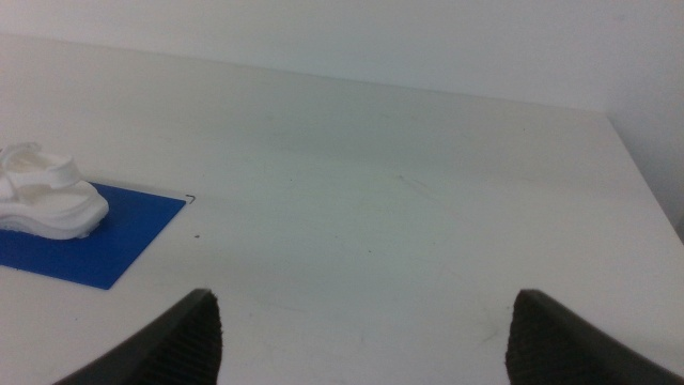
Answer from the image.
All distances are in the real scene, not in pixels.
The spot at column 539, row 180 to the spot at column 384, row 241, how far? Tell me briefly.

approx 17.9cm

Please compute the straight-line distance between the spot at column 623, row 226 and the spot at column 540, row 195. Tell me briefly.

About 6.8cm apart.

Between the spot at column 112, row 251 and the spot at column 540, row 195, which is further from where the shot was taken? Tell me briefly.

The spot at column 540, row 195, I'd say.

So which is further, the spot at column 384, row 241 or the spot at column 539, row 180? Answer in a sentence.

I'd go with the spot at column 539, row 180.

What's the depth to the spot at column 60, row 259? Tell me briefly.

About 32.5cm.

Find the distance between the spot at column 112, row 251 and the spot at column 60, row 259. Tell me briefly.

Roughly 3.2cm in a straight line.

